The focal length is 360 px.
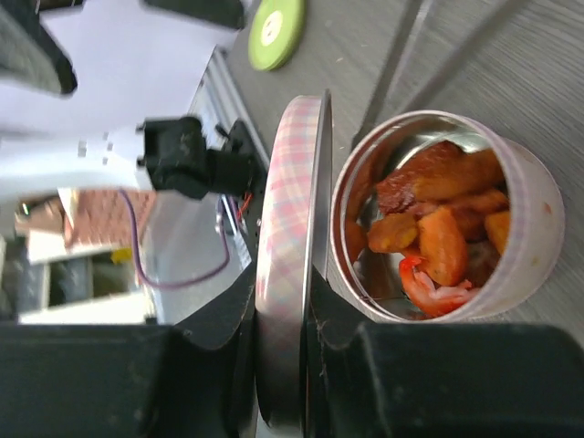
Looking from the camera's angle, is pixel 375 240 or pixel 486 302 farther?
pixel 375 240

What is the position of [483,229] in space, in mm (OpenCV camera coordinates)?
(125, 4, 226)

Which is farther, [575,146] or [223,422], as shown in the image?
[575,146]

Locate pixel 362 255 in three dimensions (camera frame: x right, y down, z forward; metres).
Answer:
(0.062, 0.027, 0.293)

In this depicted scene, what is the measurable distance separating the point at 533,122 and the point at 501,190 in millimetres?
51

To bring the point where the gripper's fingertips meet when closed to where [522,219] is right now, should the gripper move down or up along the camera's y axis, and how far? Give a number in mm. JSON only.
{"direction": "up", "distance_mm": 20}

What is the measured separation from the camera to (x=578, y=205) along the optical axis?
206 millimetres

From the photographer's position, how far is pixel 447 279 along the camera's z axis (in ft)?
0.726

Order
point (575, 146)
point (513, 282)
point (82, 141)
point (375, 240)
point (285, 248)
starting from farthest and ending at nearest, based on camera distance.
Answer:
point (82, 141) → point (375, 240) → point (575, 146) → point (513, 282) → point (285, 248)

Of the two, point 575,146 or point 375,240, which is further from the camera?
point 375,240

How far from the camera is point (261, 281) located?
0.088 m

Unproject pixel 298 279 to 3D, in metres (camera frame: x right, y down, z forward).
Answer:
(0.003, 0.013, 0.086)

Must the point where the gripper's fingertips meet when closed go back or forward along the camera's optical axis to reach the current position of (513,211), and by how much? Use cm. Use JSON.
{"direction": "forward", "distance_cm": 2.5}

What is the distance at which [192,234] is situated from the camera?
2.208 ft

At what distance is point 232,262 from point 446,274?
0.368 metres

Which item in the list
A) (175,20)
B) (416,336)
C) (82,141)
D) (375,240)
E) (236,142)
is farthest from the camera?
(175,20)

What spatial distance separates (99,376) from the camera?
31 millimetres

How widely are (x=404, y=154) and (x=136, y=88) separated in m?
0.574

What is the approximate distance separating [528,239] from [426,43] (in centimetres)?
19.8

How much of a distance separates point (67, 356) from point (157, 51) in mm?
712

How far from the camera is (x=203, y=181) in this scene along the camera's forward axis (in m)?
0.438

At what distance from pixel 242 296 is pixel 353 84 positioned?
322mm

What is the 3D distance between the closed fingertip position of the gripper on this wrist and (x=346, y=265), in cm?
13.6

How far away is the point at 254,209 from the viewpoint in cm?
48.8

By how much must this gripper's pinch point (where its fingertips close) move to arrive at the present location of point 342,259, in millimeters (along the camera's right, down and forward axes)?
(45, 10, 126)

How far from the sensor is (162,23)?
1.968ft

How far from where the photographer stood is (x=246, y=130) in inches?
20.94
